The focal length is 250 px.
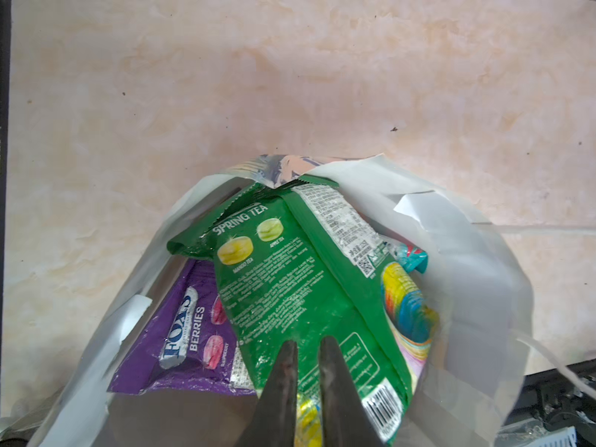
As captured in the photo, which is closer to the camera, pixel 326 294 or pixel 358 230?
pixel 326 294

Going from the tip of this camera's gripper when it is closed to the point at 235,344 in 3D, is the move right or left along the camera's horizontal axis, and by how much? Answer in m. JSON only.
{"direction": "left", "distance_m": 0.038}

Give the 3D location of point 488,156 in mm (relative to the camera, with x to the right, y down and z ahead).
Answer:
(352, -116, 442)

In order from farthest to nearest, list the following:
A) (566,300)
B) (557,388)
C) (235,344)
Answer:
(566,300), (557,388), (235,344)

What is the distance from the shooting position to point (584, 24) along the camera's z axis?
0.509 metres

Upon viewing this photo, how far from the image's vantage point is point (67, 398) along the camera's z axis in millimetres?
112

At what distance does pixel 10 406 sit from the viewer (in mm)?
305

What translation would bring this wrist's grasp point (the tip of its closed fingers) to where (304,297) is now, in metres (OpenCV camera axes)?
(0.001, -0.010, 0.039)

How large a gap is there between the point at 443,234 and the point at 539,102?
21.58 inches

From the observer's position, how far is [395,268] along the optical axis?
0.166 meters

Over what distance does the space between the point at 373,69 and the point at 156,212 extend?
39.8 cm

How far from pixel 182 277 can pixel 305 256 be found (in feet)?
0.261

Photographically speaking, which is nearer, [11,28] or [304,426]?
[304,426]

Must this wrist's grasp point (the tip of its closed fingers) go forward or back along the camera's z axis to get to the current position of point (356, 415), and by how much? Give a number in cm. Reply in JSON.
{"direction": "back", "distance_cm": 3.4}

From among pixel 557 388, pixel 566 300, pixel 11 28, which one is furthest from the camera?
pixel 566 300

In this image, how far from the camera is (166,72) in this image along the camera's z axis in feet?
1.152

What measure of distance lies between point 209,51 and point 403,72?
0.320m

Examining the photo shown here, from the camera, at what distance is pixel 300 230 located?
0.146m

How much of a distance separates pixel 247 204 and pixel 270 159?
0.036 meters

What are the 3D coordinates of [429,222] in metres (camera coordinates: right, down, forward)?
(0.089, -0.001, 0.165)

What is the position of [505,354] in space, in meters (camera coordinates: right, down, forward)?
(0.113, 0.066, 0.134)

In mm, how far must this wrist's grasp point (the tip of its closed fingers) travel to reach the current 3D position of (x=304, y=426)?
49

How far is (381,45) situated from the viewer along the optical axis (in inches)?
16.26

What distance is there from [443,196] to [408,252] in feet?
0.208

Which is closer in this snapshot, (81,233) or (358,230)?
(358,230)

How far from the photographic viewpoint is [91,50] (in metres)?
0.335

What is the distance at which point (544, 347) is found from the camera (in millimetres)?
441
